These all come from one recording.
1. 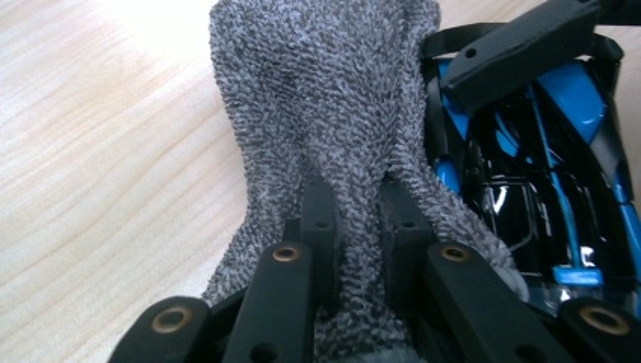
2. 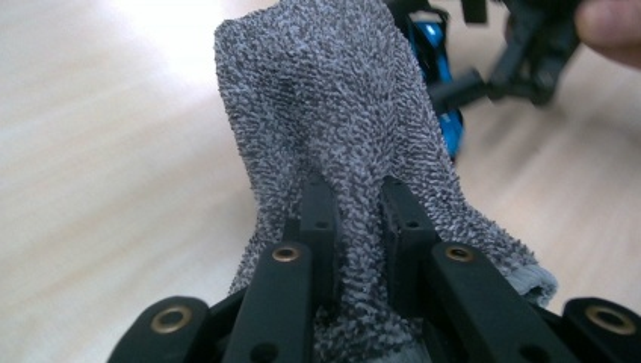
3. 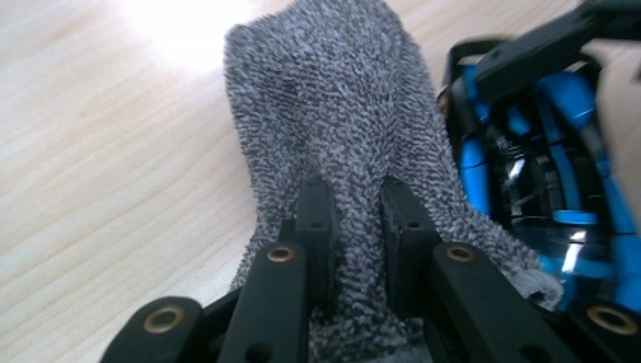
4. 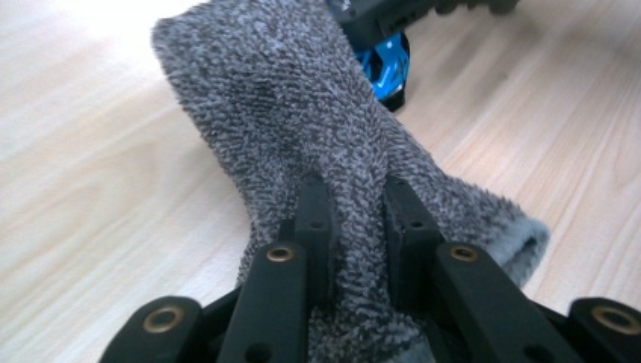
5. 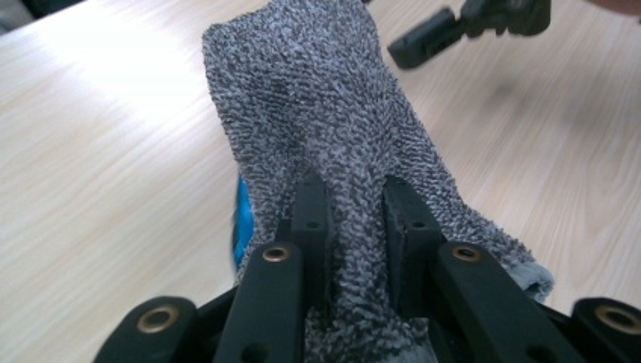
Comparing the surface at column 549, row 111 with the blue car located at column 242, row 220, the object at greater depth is the surface at column 549, row 111.
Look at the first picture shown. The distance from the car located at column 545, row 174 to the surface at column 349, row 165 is 2.3 inches.
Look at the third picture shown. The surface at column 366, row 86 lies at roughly 3.4 inches from the camera.
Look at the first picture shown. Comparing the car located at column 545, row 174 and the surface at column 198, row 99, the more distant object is the surface at column 198, row 99.
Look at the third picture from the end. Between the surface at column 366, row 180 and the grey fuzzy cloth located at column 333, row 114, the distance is 0.8 inches.
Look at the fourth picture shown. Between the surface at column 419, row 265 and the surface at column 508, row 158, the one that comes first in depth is the surface at column 419, row 265.
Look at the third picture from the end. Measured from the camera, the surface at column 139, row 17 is 7.7 inches away.
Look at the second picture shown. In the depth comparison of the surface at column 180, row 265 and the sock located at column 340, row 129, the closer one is the sock located at column 340, row 129.
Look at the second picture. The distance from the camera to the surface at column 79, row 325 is 6.0 inches.
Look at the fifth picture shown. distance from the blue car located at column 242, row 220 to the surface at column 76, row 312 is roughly 4.2 inches
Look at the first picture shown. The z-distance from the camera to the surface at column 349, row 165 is 3.2 inches.
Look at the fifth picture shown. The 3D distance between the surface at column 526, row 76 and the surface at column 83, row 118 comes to 15.5 inches.
